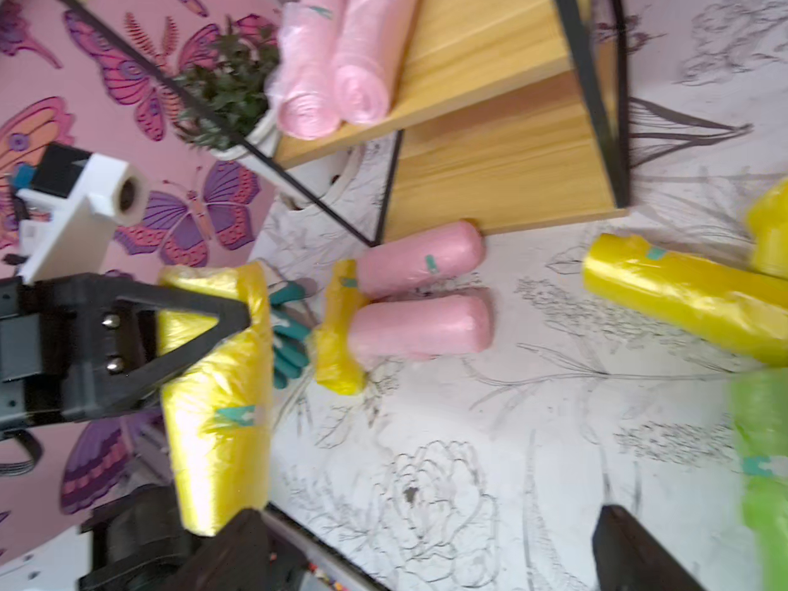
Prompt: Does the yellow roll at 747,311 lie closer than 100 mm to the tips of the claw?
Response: nope

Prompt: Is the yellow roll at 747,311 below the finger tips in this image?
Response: Nope.

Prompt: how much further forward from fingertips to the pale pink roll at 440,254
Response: About 337 mm along the axis.

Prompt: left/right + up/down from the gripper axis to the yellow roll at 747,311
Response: Move 197 mm right and 41 mm down.

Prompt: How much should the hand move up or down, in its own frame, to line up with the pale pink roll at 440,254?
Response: Go 73 mm down.

